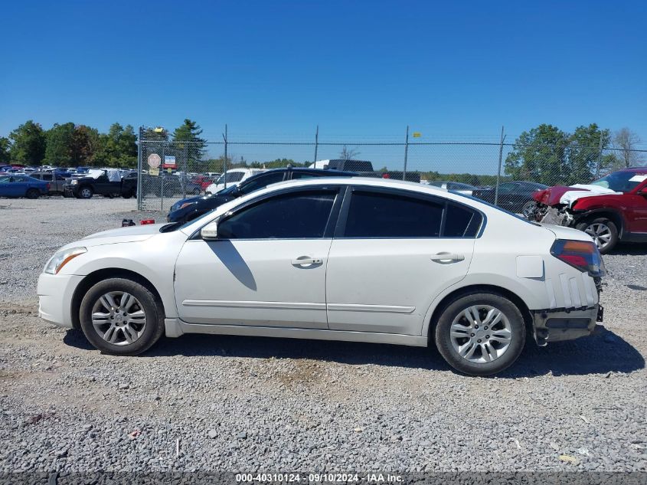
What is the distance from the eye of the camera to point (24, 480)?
2.86 metres

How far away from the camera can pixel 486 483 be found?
2910 mm

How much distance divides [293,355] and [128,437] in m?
1.74

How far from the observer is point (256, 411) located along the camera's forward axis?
3.70 metres

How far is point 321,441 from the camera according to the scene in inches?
131

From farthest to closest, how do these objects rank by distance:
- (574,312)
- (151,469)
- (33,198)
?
(33,198)
(574,312)
(151,469)

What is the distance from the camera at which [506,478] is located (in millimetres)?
2959

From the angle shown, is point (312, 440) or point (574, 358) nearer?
point (312, 440)

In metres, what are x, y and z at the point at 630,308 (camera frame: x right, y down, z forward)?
(3.82, 0.82, 6.56)

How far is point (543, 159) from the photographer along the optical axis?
14.8m

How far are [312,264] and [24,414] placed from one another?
2293 mm

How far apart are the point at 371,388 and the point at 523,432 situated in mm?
1136

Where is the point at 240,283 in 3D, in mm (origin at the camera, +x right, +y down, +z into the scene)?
(-694, 344, 4391)

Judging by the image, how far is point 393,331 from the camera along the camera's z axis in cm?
433

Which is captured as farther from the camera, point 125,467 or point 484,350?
point 484,350

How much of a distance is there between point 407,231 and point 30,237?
1003 cm

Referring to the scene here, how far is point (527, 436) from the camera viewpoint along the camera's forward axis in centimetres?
341

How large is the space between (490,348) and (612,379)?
3.58 ft

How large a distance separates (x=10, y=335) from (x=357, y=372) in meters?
3.39

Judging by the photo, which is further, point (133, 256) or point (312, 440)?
point (133, 256)

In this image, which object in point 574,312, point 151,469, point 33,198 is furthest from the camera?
point 33,198

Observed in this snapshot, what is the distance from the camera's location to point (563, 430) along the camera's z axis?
3477 millimetres

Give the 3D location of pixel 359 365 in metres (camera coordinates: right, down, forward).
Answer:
(0.31, 1.06, 4.57)
